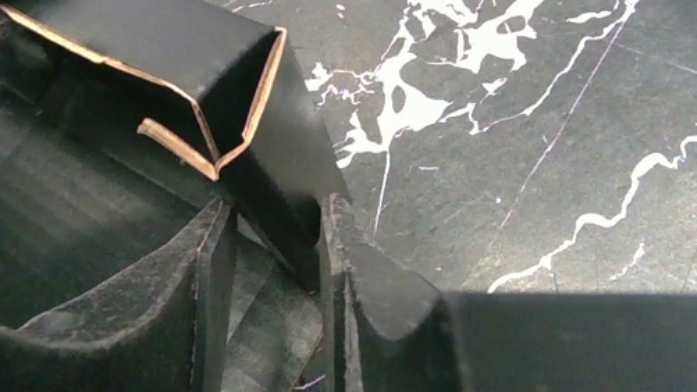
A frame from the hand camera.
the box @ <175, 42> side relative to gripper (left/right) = Left
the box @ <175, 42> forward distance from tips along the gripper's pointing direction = 0.8 centimetres
